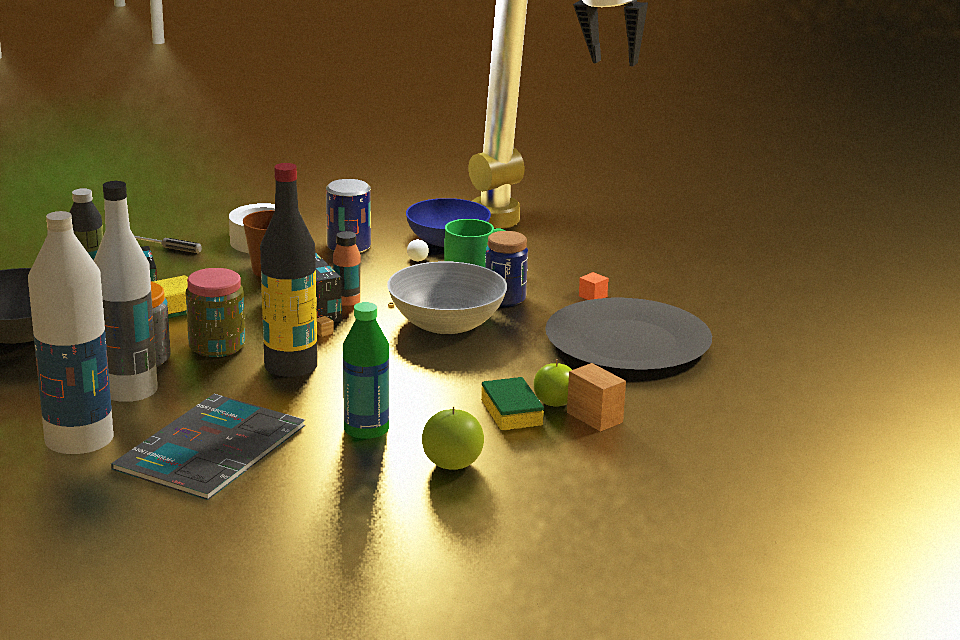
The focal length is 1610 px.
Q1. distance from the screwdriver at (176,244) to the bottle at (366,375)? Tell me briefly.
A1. Measured in 3D, the distance from the screwdriver at (176,244) to the bottle at (366,375) is 0.72m.

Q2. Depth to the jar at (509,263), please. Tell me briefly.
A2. The depth of the jar at (509,263) is 2.48m.

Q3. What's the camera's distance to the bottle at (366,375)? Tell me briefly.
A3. The estimated depth of the bottle at (366,375) from the camera is 2.08m.

